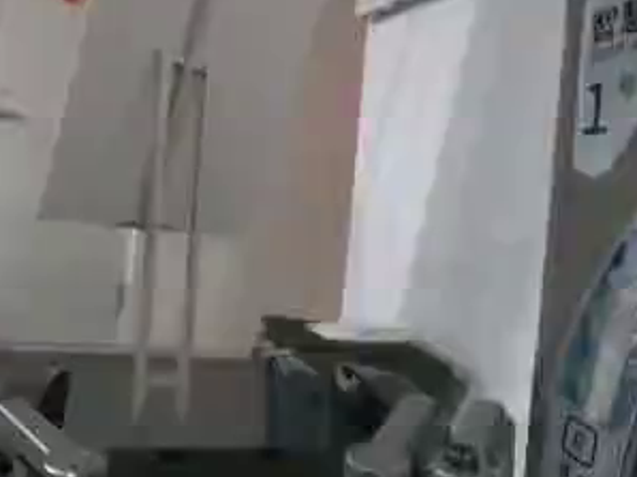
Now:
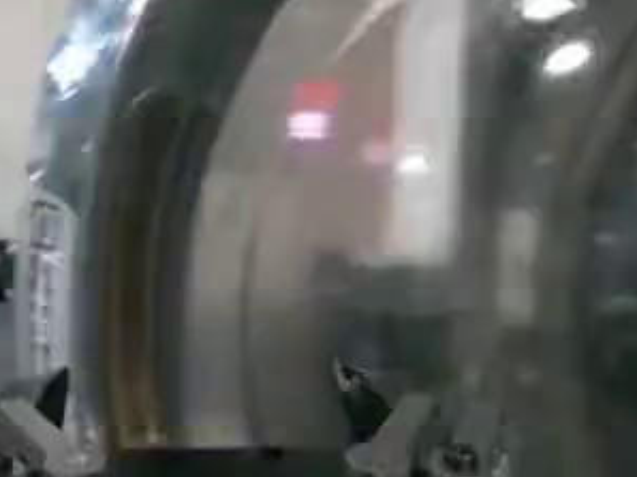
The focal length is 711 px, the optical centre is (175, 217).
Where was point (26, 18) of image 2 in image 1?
out of view
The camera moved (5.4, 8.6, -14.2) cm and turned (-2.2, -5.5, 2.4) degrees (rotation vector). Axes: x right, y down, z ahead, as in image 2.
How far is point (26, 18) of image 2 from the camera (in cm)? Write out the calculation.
In image 1: out of view, so can't triangulate
Depth by eye ≈ 309.8 cm
